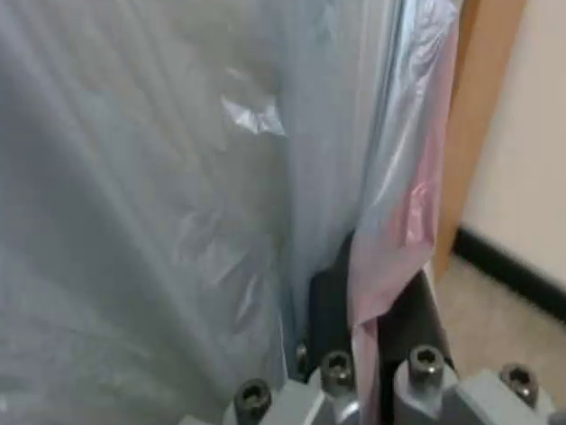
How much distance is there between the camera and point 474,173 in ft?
2.388

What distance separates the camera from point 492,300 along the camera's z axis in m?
0.729

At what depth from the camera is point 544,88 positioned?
62.0 cm

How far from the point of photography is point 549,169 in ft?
2.133

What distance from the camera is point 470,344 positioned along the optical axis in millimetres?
664

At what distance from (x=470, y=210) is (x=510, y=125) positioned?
139mm

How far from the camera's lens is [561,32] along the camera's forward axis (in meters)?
0.585

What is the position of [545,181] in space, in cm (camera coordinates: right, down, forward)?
(42.0, -3.7, 65.9)

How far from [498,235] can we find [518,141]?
136 millimetres

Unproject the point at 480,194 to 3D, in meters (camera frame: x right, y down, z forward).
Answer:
(0.345, -0.024, 0.733)

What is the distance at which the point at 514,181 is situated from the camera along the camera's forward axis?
690mm

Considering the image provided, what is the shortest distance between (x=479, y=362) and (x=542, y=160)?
0.258m

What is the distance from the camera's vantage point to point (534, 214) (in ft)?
2.247

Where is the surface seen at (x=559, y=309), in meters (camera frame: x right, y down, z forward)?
(0.479, 0.127, 0.710)

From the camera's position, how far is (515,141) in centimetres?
66.7
